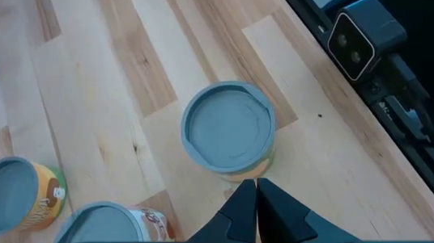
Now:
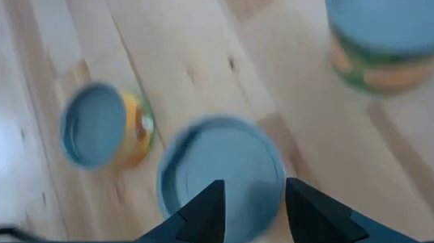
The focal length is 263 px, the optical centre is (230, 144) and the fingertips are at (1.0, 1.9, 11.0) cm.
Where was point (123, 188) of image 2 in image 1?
out of view
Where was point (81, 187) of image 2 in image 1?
out of view
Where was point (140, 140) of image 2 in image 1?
[50, 206]
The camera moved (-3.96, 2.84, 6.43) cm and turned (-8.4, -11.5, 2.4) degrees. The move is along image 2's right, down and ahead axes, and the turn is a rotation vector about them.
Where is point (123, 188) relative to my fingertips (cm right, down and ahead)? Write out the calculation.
In image 1: out of view, so can't triangulate
Estimated depth ≈ 21.3 cm
Right of the camera = (x − centre x) × depth / focal length = (123 − 230) × 21.3 / 263 = -8.7 cm
Down from the camera = (y − centre y) × depth / focal length = (188 − 144) × 21.3 / 263 = 3.6 cm
Offset = (right, down, depth) − fingertips = (-8.7, 3.6, 21.3) − (1.0, 1.9, 11.0) = (-9.7, 1.7, 10.3) cm
Between the fingers? no
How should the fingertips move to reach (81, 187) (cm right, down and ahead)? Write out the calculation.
In image 1: out of view, so can't triangulate
Estimated depth ≈ 22.9 cm
Right of the camera = (x − centre x) × depth / focal length = (81 − 230) × 22.9 / 263 = -13.0 cm
Down from the camera = (y − centre y) × depth / focal length = (187 − 144) × 22.9 / 263 = 3.7 cm
Offset = (right, down, depth) − fingertips = (-13.0, 3.7, 22.9) − (1.0, 1.9, 11.0) = (-14.0, 1.8, 11.9) cm
Between the fingers? no
